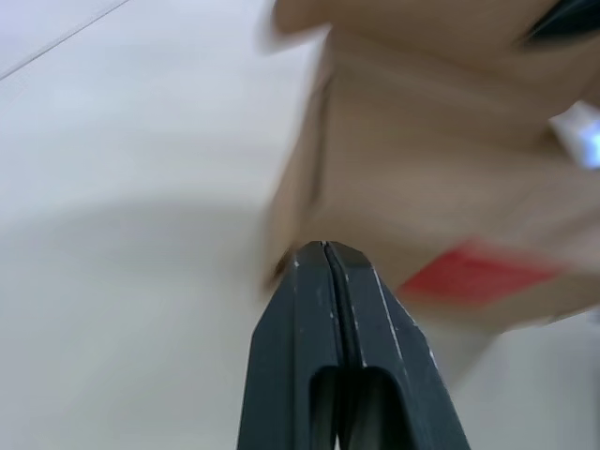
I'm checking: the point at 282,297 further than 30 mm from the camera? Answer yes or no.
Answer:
yes
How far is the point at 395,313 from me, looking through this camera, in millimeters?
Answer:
Relative to the camera, the point at 395,313 sits at a depth of 65 mm.
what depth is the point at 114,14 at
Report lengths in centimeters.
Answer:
The camera sees the point at 114,14 at a depth of 24.1 cm.
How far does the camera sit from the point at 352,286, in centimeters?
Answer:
The point at 352,286 lies at roughly 6.9 cm from the camera.
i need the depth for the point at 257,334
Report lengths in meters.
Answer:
The estimated depth of the point at 257,334 from the camera is 0.063 m.
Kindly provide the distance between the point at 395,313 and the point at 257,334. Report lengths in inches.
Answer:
The straight-line distance between the point at 395,313 and the point at 257,334 is 1.0 in.
